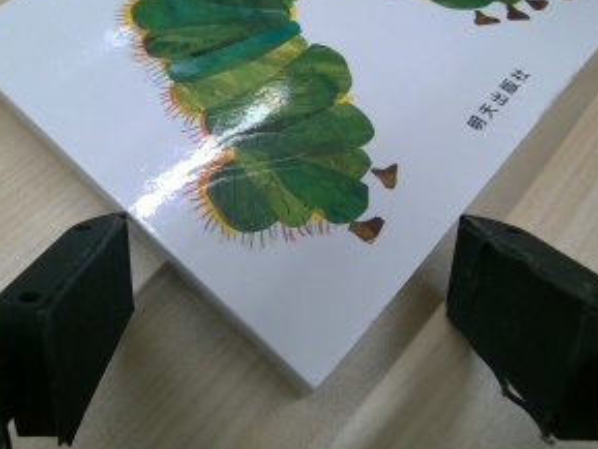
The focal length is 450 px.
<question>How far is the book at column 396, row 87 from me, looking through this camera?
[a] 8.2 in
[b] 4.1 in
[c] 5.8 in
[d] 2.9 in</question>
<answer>b</answer>
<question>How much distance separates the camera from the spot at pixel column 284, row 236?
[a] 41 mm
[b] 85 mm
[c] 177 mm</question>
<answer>b</answer>
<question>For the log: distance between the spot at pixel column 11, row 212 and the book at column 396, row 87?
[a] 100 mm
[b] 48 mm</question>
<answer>a</answer>
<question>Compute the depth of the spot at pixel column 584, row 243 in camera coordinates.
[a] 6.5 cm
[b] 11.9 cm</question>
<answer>b</answer>
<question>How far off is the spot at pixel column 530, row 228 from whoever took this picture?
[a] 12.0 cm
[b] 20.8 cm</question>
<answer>a</answer>
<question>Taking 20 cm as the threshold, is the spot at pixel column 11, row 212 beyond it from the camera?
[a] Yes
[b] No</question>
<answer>b</answer>
